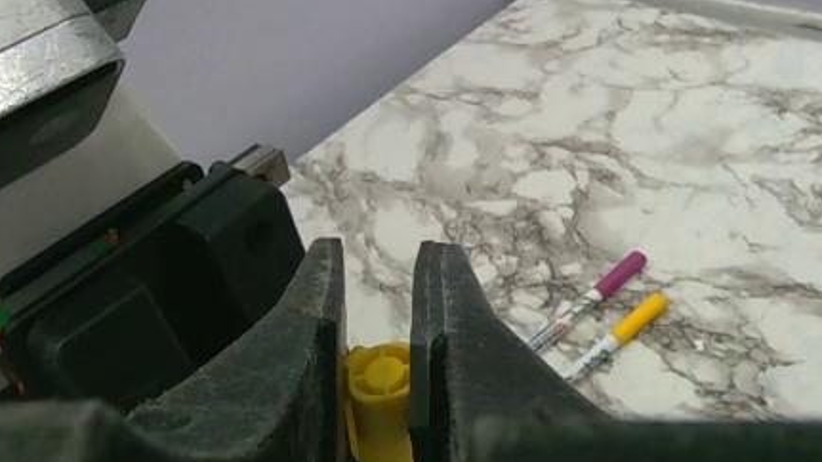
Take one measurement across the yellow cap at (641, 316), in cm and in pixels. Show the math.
Real span ≈ 4.1 cm
Edges: (617, 337), (665, 297)
Span in the image = √((665 - 617)² + (337 - 297)²) = 62 px
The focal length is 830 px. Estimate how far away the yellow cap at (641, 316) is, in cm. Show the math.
Distance from the camera = focal length · real span / span in the image = 830 · 4.1 / 62 = 54.9 cm
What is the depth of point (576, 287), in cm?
57.2
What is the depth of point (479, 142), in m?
0.745
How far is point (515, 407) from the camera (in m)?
0.076
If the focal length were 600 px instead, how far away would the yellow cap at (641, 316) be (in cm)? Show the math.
Distance from the camera = focal length · real span / span in the image = 600 · 4.1 / 62 = 39.7 cm
